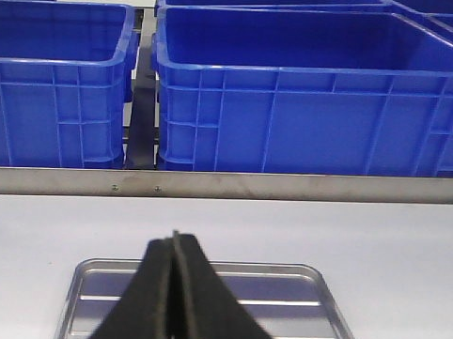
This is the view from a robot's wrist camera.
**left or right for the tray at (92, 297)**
Left.

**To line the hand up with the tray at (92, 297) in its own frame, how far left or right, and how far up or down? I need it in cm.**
6.9 cm to the left / 20.3 cm down.

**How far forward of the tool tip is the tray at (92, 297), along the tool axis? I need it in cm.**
24.4 cm.

